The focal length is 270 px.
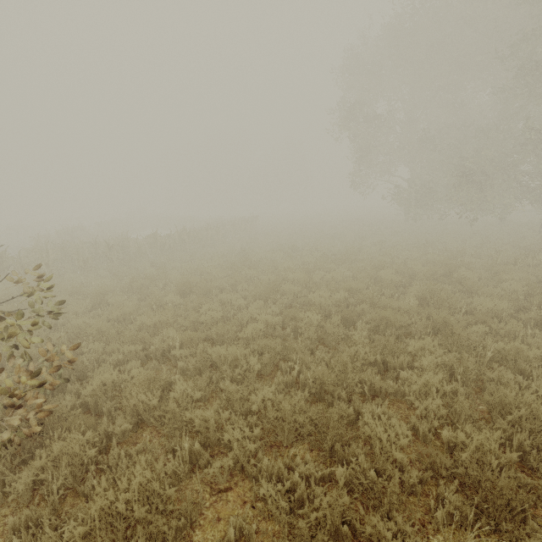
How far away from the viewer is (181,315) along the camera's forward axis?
8.05 meters

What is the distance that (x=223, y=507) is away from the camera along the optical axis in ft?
10.2

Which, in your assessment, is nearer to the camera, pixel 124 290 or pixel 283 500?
pixel 283 500

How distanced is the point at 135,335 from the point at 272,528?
5.13 meters

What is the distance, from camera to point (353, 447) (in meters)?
3.43

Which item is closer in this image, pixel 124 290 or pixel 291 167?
pixel 124 290

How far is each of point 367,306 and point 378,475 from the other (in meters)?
4.56

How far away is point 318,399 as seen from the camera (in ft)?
15.1

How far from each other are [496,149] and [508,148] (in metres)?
0.60

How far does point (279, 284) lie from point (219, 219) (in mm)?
26001

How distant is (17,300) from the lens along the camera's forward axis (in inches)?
382

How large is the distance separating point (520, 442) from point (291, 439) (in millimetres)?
2877

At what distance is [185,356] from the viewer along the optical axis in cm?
613

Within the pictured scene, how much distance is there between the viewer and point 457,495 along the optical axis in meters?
2.77

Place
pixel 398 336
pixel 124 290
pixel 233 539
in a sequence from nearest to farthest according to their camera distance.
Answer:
1. pixel 233 539
2. pixel 398 336
3. pixel 124 290

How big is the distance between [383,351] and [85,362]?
620 cm

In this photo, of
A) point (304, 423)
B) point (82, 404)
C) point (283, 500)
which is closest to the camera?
point (283, 500)

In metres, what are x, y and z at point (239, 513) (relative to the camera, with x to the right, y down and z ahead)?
(-0.36, 2.73, 3.05)

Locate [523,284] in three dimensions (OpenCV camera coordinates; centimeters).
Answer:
(722, 40, 774)

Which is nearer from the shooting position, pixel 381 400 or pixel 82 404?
pixel 381 400

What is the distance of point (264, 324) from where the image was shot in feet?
22.4

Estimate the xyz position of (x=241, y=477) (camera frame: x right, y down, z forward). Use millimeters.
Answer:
(-372, 2623, 3447)
